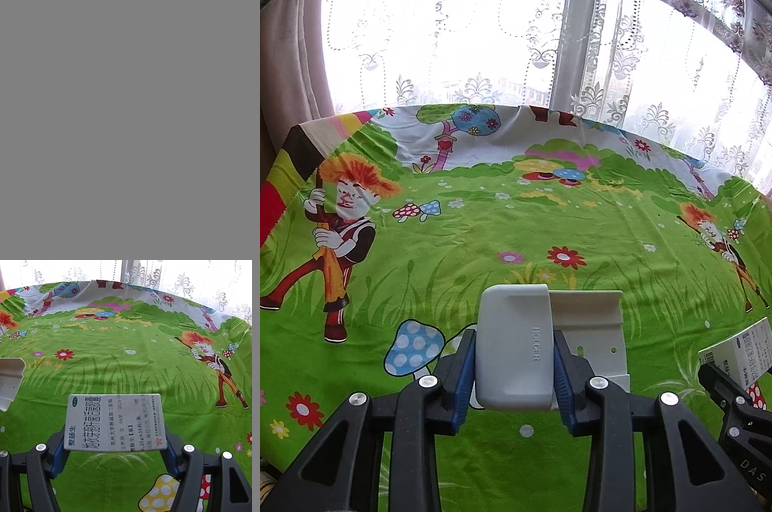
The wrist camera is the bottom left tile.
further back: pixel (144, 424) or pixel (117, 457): pixel (117, 457)
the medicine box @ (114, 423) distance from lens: 86 millimetres
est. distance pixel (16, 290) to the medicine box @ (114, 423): 600 millimetres
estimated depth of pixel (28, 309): 346 millimetres
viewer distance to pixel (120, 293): 429 millimetres
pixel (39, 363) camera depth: 221 millimetres
